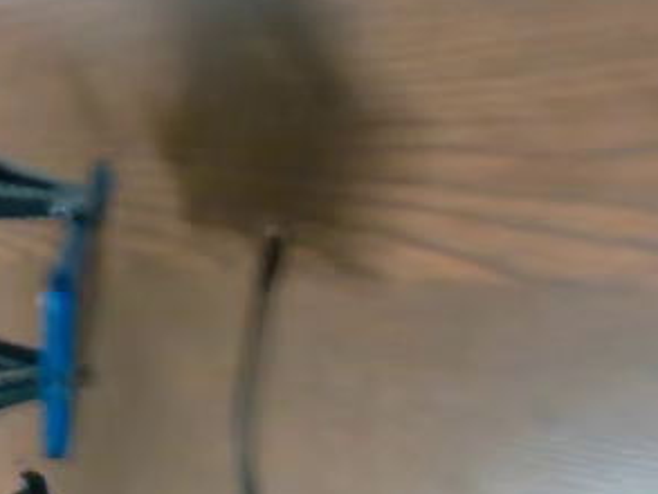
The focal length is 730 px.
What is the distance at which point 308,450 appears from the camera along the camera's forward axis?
0.368 metres

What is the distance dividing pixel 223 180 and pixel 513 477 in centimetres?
23.7

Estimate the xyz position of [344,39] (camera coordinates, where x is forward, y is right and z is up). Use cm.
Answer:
(38.4, 0.9, 10.8)

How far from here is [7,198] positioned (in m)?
0.272

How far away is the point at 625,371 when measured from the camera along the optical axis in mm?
269

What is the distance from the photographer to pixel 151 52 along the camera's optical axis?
495 millimetres

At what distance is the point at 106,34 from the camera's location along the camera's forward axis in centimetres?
53.2

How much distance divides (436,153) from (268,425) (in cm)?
16.8

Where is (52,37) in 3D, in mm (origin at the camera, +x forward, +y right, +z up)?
(581, -209, 160)

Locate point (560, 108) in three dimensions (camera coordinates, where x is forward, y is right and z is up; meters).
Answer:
(0.299, 0.097, 0.058)

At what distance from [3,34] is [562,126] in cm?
51.5

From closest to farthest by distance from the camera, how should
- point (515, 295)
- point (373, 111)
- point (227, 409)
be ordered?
point (515, 295), point (373, 111), point (227, 409)

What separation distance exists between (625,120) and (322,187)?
0.521ft

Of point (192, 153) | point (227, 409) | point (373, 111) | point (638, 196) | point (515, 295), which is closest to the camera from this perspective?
point (638, 196)

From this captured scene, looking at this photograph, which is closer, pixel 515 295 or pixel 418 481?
pixel 515 295

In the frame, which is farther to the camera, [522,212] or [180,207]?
[180,207]

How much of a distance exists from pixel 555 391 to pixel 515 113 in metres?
0.120

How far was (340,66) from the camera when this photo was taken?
383mm

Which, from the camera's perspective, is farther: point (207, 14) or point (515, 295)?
point (207, 14)

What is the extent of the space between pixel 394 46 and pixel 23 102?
36.3cm

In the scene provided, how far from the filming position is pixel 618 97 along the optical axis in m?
0.283

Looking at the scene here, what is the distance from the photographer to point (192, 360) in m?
0.434

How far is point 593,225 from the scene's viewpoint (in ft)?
0.930
